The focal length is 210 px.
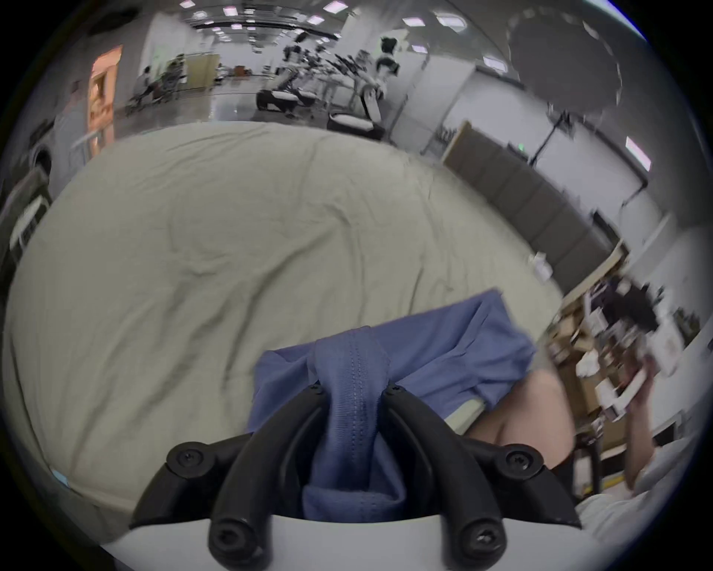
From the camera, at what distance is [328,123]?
2.152 m

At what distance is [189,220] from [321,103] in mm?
5123

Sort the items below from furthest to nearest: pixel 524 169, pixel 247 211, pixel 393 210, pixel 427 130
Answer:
pixel 427 130
pixel 524 169
pixel 393 210
pixel 247 211

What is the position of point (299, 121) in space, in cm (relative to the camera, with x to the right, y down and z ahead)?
(-87.6, -253.2, 252.3)

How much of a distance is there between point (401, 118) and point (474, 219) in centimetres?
322.6

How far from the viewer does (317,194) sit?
16.15 inches

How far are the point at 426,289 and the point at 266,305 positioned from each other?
24.3cm

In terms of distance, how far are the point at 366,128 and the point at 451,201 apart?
2.116 m

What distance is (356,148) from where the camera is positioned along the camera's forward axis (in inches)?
28.75

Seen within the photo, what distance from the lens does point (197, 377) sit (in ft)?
0.514

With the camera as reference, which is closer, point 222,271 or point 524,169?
point 222,271

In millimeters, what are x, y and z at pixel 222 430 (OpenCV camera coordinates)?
(-123, 133, 138)

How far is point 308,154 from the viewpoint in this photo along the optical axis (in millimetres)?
551

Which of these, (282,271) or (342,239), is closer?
(282,271)

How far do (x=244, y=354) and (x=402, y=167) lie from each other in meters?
0.830

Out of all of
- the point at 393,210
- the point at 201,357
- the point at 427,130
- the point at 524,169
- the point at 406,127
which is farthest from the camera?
the point at 406,127

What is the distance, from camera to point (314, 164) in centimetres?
50.8

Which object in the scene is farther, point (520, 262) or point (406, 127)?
point (406, 127)

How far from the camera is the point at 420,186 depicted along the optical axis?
657mm

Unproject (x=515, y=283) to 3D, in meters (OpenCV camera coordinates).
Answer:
(0.444, -0.007, 0.482)

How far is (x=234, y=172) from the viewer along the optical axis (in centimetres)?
38.3

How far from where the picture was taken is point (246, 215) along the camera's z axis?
310 mm

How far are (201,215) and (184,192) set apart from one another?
0.110 metres
